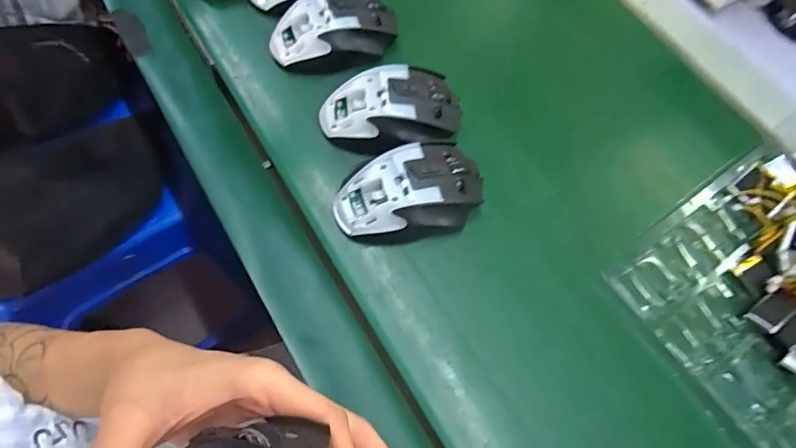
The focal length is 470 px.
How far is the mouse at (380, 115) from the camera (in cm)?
39.5
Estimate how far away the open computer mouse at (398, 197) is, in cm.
36.7
